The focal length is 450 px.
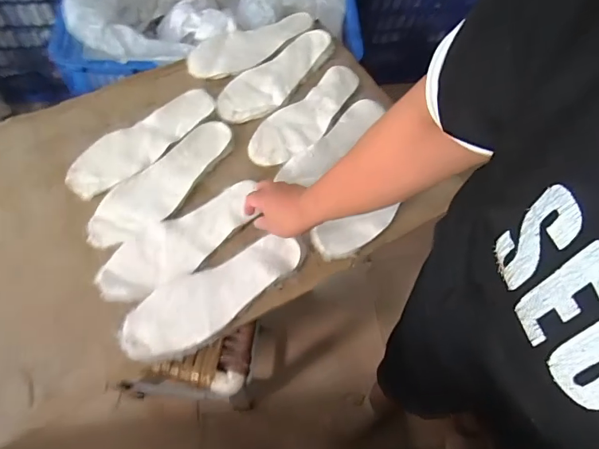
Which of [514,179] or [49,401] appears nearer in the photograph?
[514,179]

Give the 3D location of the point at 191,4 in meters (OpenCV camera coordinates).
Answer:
(-0.220, -0.448, 0.907)

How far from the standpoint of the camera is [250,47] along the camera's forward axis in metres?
0.820

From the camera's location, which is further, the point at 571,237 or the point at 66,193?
the point at 66,193

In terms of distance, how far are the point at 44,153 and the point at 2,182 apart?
7.6 cm

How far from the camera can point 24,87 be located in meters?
1.403

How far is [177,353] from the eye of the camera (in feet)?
1.901

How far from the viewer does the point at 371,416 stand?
1166 millimetres

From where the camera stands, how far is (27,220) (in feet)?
2.140

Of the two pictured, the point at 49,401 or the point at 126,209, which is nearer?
the point at 49,401

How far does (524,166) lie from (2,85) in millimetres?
1581

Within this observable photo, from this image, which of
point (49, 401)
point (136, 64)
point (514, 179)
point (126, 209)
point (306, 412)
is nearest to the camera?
point (514, 179)

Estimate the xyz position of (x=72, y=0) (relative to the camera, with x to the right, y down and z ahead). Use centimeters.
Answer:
(-43.9, -43.3, 85.4)

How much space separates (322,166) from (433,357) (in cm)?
32.9

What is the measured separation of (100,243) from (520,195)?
56.3cm

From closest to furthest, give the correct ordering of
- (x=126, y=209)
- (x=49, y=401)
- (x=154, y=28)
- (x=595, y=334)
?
(x=595, y=334), (x=49, y=401), (x=126, y=209), (x=154, y=28)

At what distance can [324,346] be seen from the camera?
48.54 inches

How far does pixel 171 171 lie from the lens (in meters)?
0.683

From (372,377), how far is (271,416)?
288 millimetres

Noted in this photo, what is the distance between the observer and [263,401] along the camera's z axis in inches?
45.11

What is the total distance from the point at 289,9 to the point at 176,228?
0.552 metres

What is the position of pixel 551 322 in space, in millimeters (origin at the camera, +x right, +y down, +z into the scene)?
(132, 51, 238)

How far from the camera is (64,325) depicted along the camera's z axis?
1.900 feet
